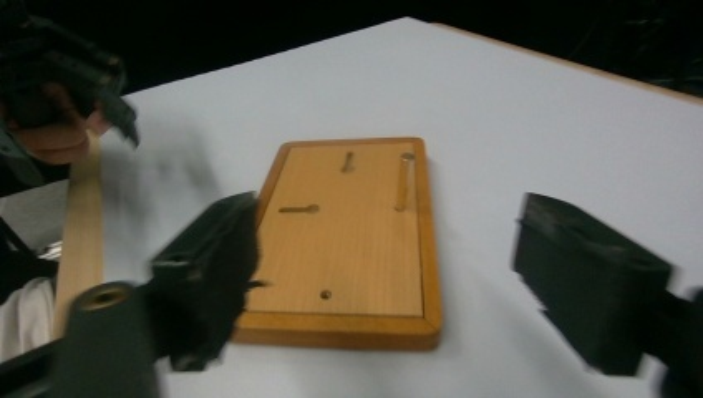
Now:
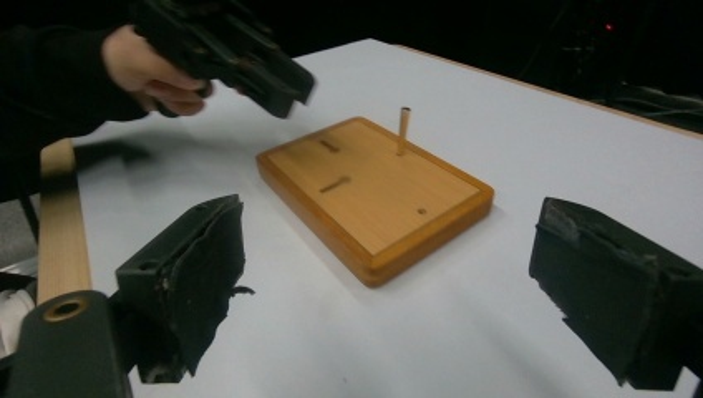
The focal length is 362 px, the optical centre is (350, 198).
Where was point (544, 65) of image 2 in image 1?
[602, 41]
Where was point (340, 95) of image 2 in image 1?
[370, 81]
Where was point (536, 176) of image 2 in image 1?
[586, 180]
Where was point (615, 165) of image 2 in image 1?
[687, 168]
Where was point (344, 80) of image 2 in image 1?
[374, 64]
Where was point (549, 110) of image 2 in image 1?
[606, 99]
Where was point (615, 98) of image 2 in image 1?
[686, 77]
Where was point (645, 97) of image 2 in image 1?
out of view
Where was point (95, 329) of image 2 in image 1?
on the gripper
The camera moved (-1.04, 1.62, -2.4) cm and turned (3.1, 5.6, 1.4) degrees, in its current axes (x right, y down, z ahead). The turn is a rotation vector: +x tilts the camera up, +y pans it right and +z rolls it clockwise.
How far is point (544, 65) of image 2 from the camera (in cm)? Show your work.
Match in image 1: (602, 41)
Lens distortion: small
With the camera's turn undone = (602, 41) rotated by (-3.1, -5.6, -1.4) degrees = (545, 67)
Shift in y = 67 - 65 = 2 px, too small to triangulate
Depth by eye ≈ 146.9 cm
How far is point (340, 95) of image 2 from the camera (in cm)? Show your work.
Match in image 1: (370, 81)
Lens distortion: small
With the camera's turn undone = (370, 81) rotated by (-3.1, -5.6, -1.4) degrees = (332, 102)
Shift in x = 332 - 340 = -8 px, too small to triangulate
Depth by eye ≈ 47.8 cm
